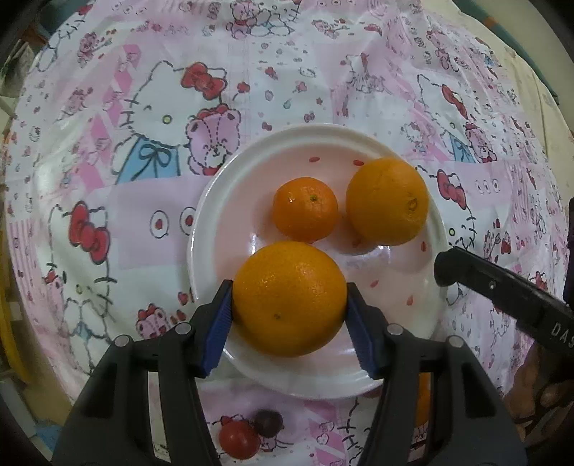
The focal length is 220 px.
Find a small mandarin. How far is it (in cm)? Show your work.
Position in the image: (305, 209)
Endpoints: (272, 221), (337, 199)
Apparent size = sqrt((337 - 272)^2 + (221 - 199)^2) = 69 px
Actual size ≈ 4.4 cm
Distance from the camera = focal length * actual size / apparent size = 220 * 4.4 / 69 = 14.0 cm
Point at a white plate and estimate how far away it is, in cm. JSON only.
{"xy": [230, 201], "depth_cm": 13.9}
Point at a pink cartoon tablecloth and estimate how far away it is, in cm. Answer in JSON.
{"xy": [108, 143], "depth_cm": 12.3}
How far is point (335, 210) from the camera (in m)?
0.14
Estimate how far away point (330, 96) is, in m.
0.17
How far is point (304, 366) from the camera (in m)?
0.13
